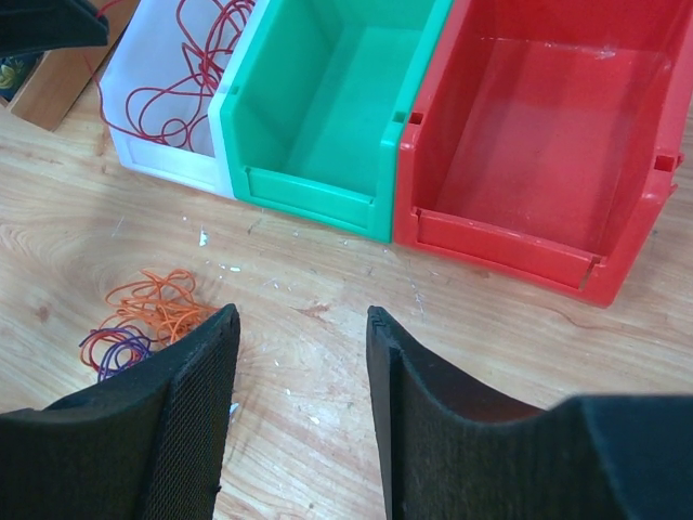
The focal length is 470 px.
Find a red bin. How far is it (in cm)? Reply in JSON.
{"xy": [538, 163], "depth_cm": 29.3}
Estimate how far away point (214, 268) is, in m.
0.361
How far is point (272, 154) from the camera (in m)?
0.341
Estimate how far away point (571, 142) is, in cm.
28.9
